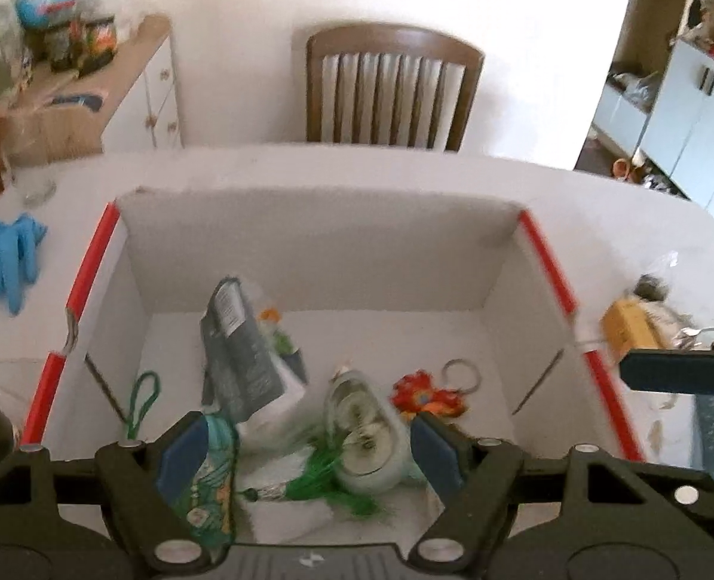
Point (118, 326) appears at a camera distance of 24.8 centimeters.
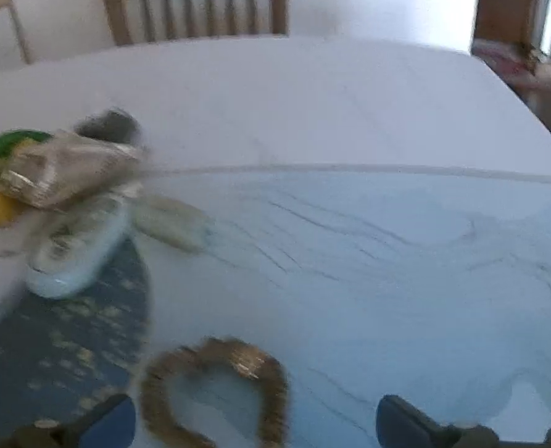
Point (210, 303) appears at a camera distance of 22.9 centimeters.
